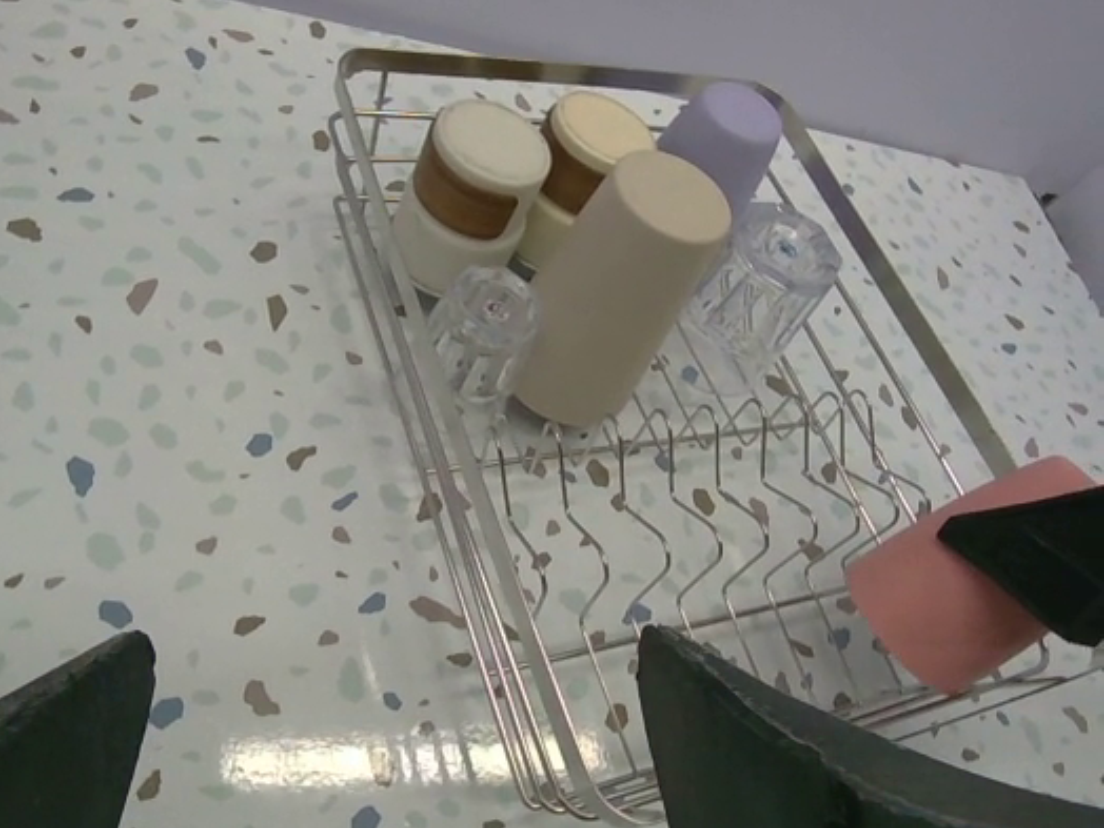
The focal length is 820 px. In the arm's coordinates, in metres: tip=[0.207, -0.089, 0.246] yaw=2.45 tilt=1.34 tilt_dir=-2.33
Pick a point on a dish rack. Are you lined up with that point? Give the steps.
Dish rack: pixel (708, 515)
Where the gripper would land, going straight down: (267, 818)
Error right in the picture ~ 0.249 m
Error up in the picture ~ 0.183 m
Picture right, in the arm's axes = (cos(yaw), sin(yaw)) = (cos(2.45), sin(2.45)) = (-0.770, 0.638)
Picture up, in the arm's axes = (-sin(yaw), cos(yaw)) = (-0.638, -0.770)
Move = error right * picture right + error up * picture up = 0.249 * (-0.770, 0.638) + 0.183 * (-0.638, -0.770) = (-0.308, 0.018) m
Goal = tip + move = (0.207, -0.089) + (-0.308, 0.018) = (-0.101, -0.071) m
Length of the move = sqrt((-0.308)**2 + 0.018**2) = 0.309 m
Lined up (within 0.02 m)? 0.309 >= 0.02, so no
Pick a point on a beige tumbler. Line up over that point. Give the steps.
Beige tumbler: pixel (637, 251)
Where the gripper would land, going straight down: (267, 818)
Error right in the picture ~ 0.130 m
Error up in the picture ~ 0.227 m
Picture right, in the arm's axes = (cos(yaw), sin(yaw)) = (cos(2.45), sin(2.45)) = (-0.770, 0.638)
Picture up, in the arm's axes = (-sin(yaw), cos(yaw)) = (-0.638, -0.770)
Move = error right * picture right + error up * picture up = 0.130 * (-0.770, 0.638) + 0.227 * (-0.638, -0.770) = (-0.245, -0.092) m
Goal = tip + move = (0.207, -0.089) + (-0.245, -0.092) = (-0.038, -0.181) m
Length of the move = sqrt((-0.245)**2 + (-0.092)**2) = 0.262 m
Lined up already (within 0.02 m)? 0.262 >= 0.02, so no
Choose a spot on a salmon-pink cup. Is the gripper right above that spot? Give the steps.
Salmon-pink cup: pixel (938, 609)
Where the gripper would land, going straight down: (267, 818)
Error right in the picture ~ 0.283 m
Error up in the picture ~ 0.083 m
Picture right, in the arm's axes = (cos(yaw), sin(yaw)) = (cos(2.45), sin(2.45)) = (-0.770, 0.638)
Picture up, in the arm's axes = (-sin(yaw), cos(yaw)) = (-0.638, -0.770)
Move = error right * picture right + error up * picture up = 0.283 * (-0.770, 0.638) + 0.083 * (-0.638, -0.770) = (-0.271, 0.117) m
Goal = tip + move = (0.207, -0.089) + (-0.271, 0.117) = (-0.064, 0.028) m
Length of the move = sqrt((-0.271)**2 + 0.117**2) = 0.295 m
Lined up (within 0.02 m)? 0.295 >= 0.02, so no
